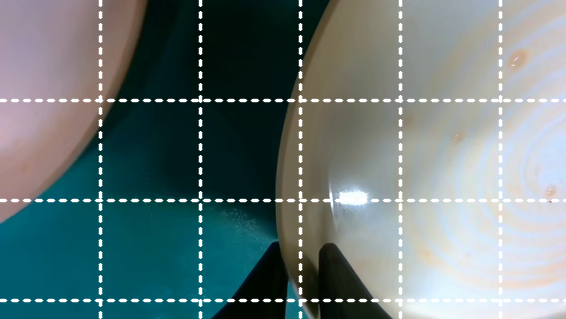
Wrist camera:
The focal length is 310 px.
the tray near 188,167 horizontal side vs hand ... left
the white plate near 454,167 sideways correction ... right 48 millimetres
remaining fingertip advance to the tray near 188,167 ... 9 millimetres
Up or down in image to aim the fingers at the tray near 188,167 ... up
